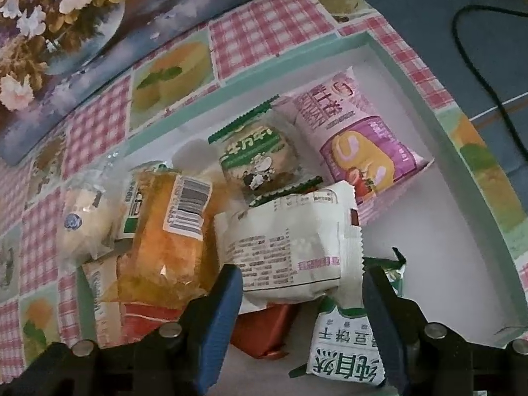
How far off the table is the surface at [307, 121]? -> 1.4 inches.
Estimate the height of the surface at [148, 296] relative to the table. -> 2.2 inches.
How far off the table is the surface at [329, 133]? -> 1.5 inches.
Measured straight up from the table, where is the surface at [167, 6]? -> 1.8 inches.
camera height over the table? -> 7.3 inches.
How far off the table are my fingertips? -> 2.2 inches.
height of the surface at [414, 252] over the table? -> 0.0 inches.
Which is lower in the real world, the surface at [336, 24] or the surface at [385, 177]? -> The surface at [336, 24].
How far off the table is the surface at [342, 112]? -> 1.6 inches.
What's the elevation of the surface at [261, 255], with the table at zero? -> 1.8 inches.
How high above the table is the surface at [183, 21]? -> 0.6 inches.
